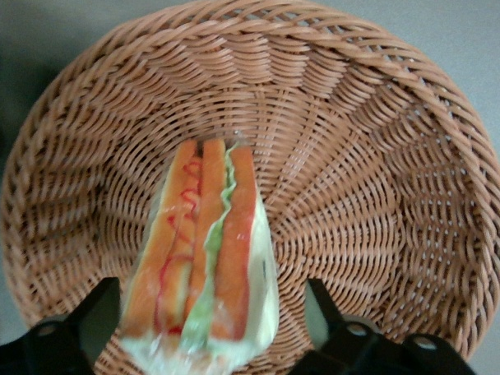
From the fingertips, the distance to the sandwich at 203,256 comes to 4.3 cm.
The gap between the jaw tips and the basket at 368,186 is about 11.8 cm.
